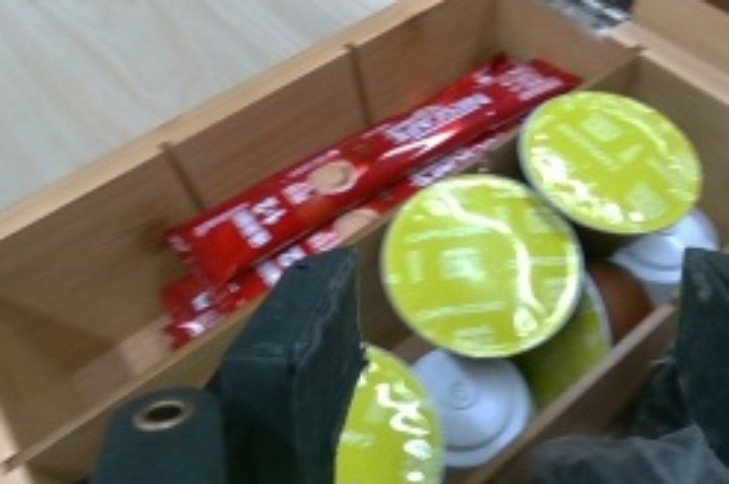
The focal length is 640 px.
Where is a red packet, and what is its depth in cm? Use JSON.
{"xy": [243, 228], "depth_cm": 19.9}
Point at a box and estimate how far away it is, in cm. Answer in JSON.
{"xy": [30, 296], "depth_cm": 19.5}
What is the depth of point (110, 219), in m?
0.197
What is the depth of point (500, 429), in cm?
16.3
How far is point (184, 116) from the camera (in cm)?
20.4
